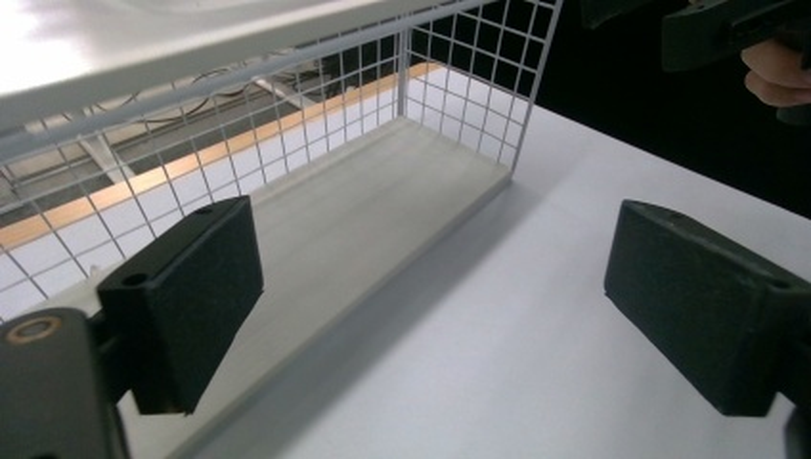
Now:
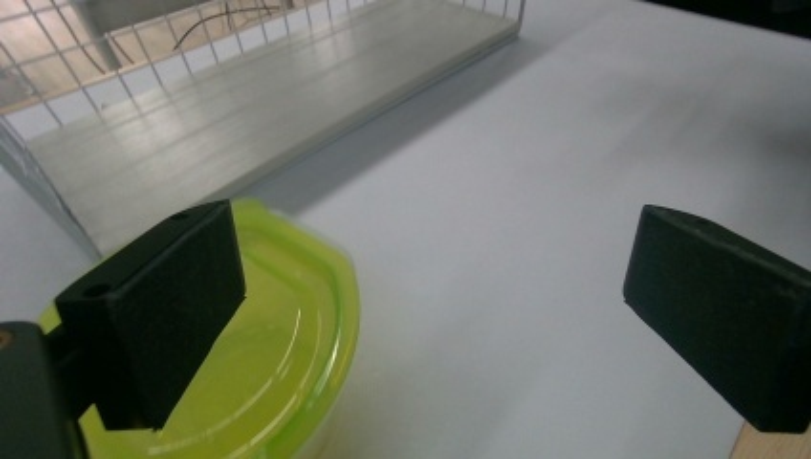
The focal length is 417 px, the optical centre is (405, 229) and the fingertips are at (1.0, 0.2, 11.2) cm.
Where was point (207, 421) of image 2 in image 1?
out of view
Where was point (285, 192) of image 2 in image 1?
[298, 393]
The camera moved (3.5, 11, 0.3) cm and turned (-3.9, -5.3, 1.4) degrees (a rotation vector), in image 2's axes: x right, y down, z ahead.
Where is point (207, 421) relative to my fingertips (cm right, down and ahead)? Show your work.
Match in image 1: out of view, so can't triangulate
Depth by eye ≈ 16.4 cm
Right of the camera = (x − centre x) × depth ÷ focal length = (207 − 405) × 16.4 ÷ 417 = -7.8 cm
Down from the camera = (y − centre y) × depth ÷ focal length = (421 − 229) × 16.4 ÷ 417 = 7.6 cm
Offset = (right, down, depth) − fingertips = (-7.8, 7.6, 16.4) − (1.0, 0.2, 11.2) = (-8.8, 7.4, 5.2) cm
Would the fingertips close on that exact spot? no
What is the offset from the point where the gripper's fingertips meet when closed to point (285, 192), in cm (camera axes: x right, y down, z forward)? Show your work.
Match in image 1: (298, 393)
Lens distortion: small
Without the rotation = (298, 393) rotated by (3.9, 5.3, -1.4) degrees = (344, 360)
Parallax in y = 360 − 192 = 168 px
Pixels from centre = 360 − 229 = 131 px
Depth = (focal length × move down − pixels from centre × move ahead) ÷ parallax = (417 × 11 − 131 × 0.3) ÷ 168 = (4587 − 39.3) ÷ 168 = 4547.7 ÷ 168 = 27.1 cm
Right of the camera = (x − centre x) × depth ÷ focal length = (285 − 405) × 27.1 ÷ 417 = -7.8 cm
Down from the camera = (y − centre y) × depth ÷ focal length = (192 − 229) × 27.1 ÷ 417 = -2.4 cm
Offset = (right, down, depth) − fingertips = (-7.8, -2.4, 27.1) − (1.0, 0.2, 11.2) = (-8.8, -2.6, 15.9) cm
Would the fingertips close on that exact spot? no
